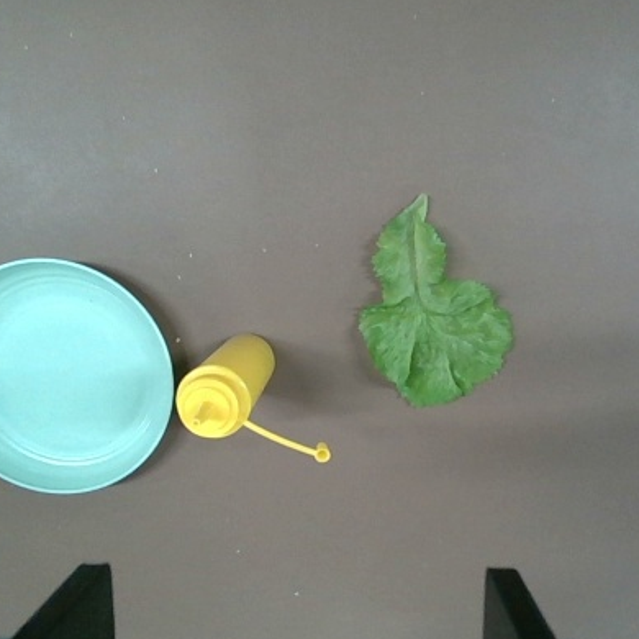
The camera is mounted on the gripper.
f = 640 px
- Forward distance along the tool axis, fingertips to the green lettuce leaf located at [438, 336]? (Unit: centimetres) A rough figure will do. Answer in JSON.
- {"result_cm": 37}
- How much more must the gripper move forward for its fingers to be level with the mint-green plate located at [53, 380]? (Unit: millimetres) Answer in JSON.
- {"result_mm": 377}
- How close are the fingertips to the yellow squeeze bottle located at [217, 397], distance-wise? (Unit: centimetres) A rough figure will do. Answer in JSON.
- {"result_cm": 24}
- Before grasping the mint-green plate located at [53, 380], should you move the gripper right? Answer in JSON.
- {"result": false}
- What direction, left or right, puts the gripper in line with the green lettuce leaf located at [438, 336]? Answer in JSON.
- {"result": "right"}
